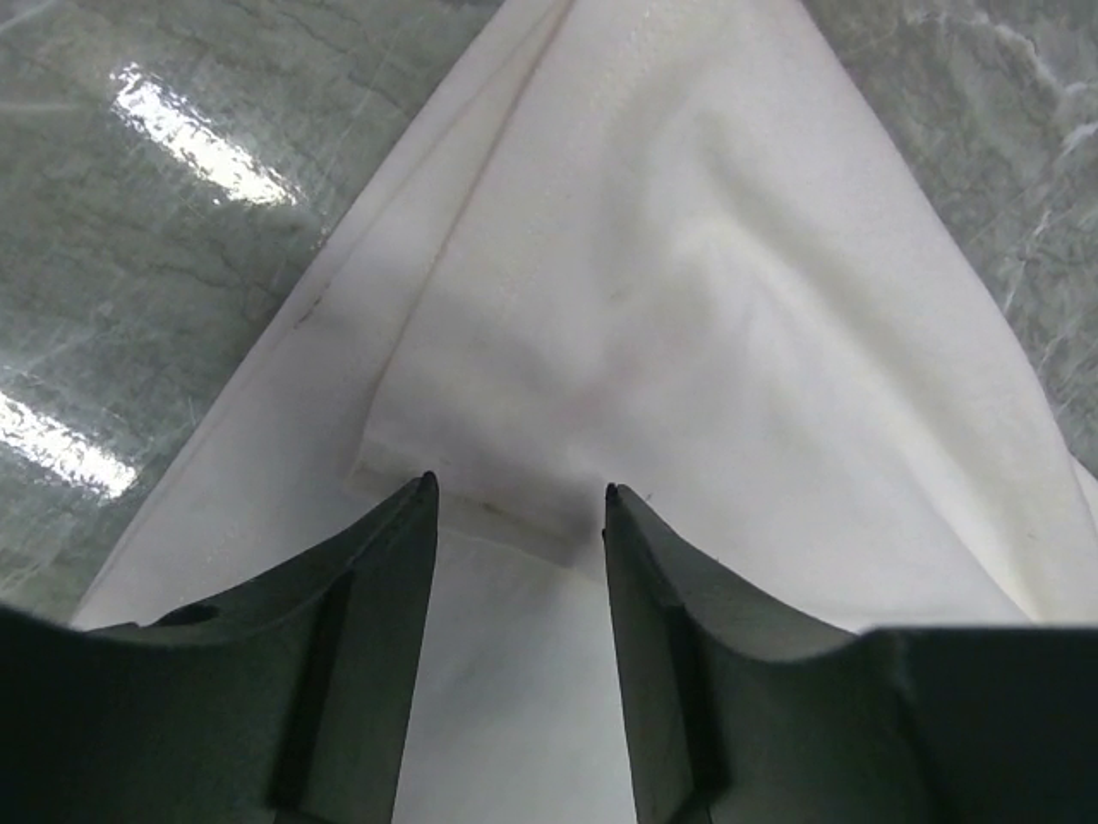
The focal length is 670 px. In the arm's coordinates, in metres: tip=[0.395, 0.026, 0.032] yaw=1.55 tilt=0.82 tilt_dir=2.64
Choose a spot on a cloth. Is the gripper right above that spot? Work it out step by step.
Cloth: pixel (645, 258)
Where the gripper would land: (490, 476)
Error right in the picture ≈ 0.041 m
Error up in the picture ≈ 0.054 m
Picture right, in the arm's axes = (cos(yaw), sin(yaw)) = (cos(1.55), sin(1.55)) = (0.021, 1.000)
Picture up, in the arm's axes = (-sin(yaw), cos(yaw)) = (-1.000, 0.021)
Move = error right · picture right + error up · picture up = 0.041 · (0.021, 1.000) + 0.054 · (-1.000, 0.021) = (-0.053, 0.042) m
New position = tip + move = (0.395, 0.026) + (-0.053, 0.042) = (0.342, 0.068) m
Length of the move = √((-0.053)² + 0.042²) = 0.068 m
Lined up (within 0.02 m)? 0.068 ≥ 0.02, so no
